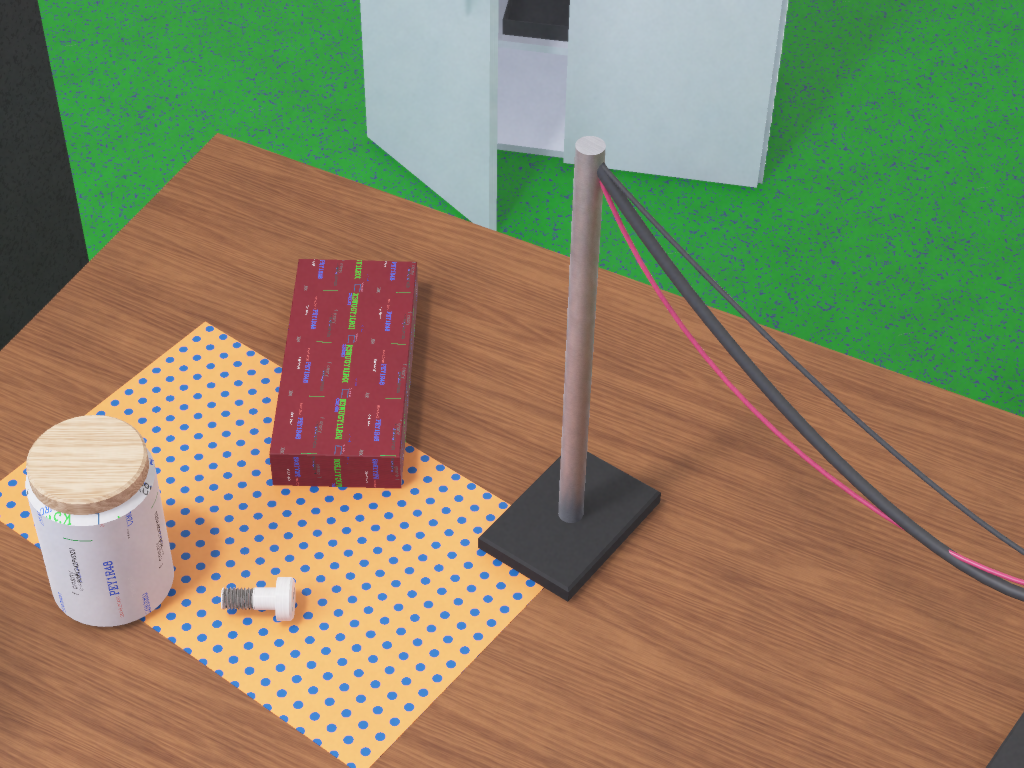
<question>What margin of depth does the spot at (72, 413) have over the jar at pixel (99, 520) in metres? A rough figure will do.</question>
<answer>I'd say 0.2 metres.</answer>
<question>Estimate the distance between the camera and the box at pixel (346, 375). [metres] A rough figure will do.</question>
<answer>That's 1.5 metres.</answer>
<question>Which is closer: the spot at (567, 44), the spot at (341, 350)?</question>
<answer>It looks like the spot at (341, 350) is nearer.</answer>
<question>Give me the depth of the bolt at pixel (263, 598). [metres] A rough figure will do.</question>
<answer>1.3 metres from the camera.</answer>
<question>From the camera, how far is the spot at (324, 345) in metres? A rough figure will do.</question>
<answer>Its depth is about 1.5 metres.</answer>
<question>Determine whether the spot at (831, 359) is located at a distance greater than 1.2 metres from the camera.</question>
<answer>yes</answer>
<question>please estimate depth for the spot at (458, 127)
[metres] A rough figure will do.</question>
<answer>About 2.7 metres from the camera.</answer>
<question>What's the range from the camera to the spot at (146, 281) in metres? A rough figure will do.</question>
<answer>About 1.6 metres.</answer>
